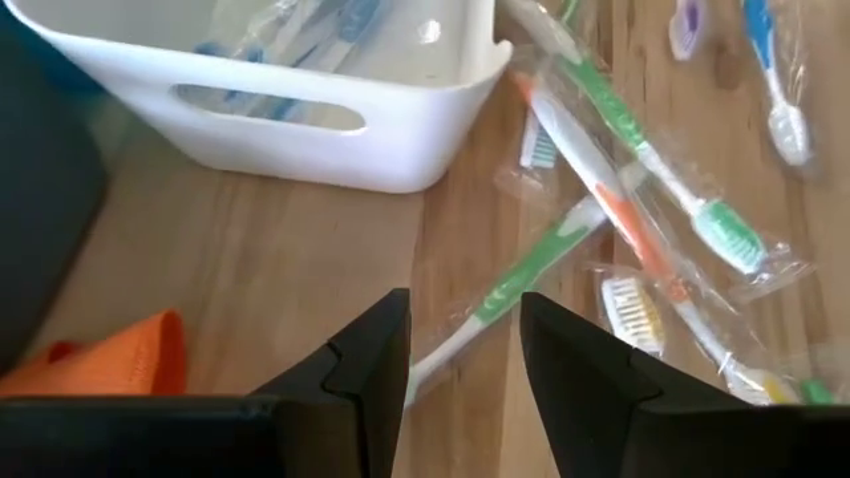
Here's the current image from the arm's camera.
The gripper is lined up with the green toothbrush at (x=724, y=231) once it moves 4.1 inches to the right and 0.1 inches up.
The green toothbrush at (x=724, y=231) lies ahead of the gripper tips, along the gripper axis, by 2.4 inches.
